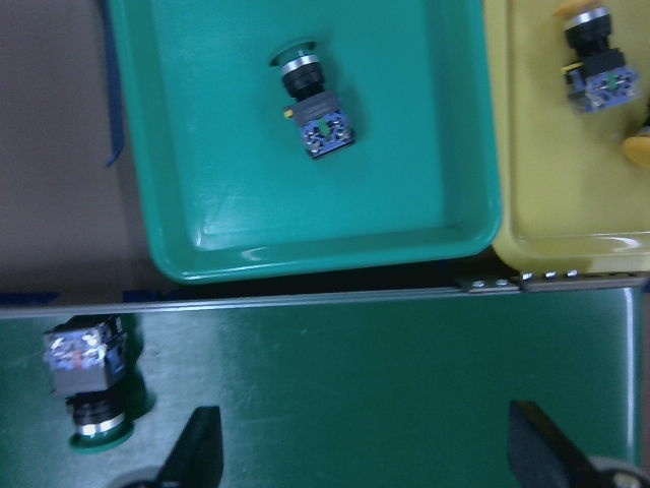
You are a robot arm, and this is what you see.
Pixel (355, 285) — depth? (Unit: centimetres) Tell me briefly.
From the lens, pixel (355, 285) is about 36.4cm away.
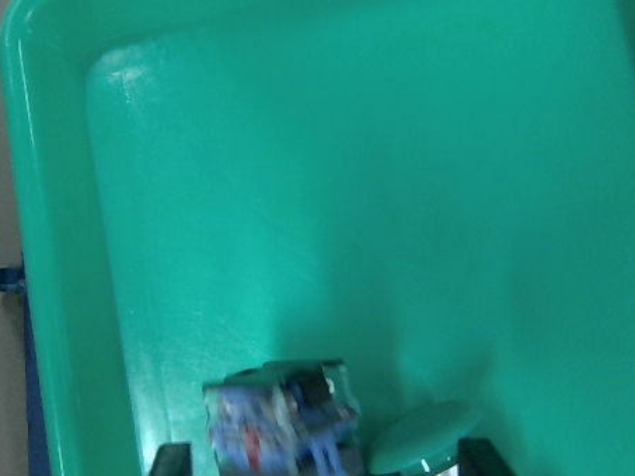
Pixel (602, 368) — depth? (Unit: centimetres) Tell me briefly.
From the lens, pixel (602, 368) is about 22.6cm away.
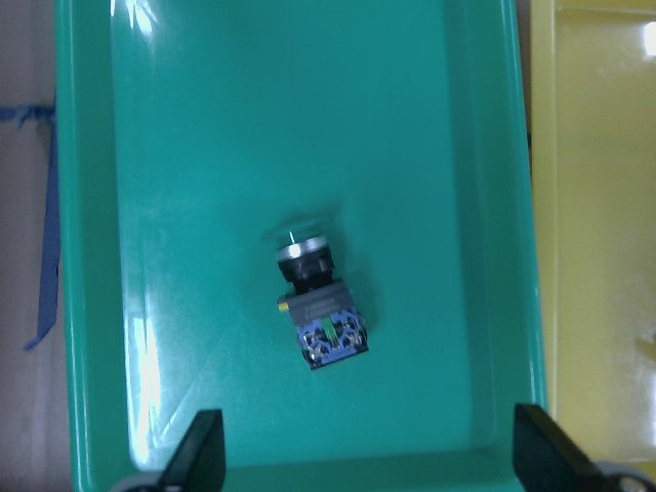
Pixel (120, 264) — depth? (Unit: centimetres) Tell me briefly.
From the lens, pixel (120, 264) is about 26.9cm away.
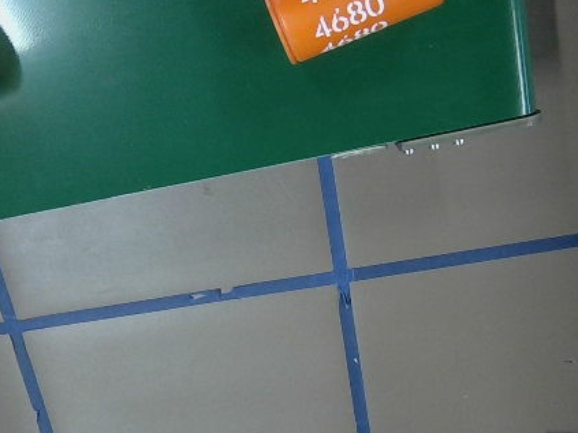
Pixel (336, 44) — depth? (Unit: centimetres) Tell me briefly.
From the lens, pixel (336, 44) is about 32.5cm away.
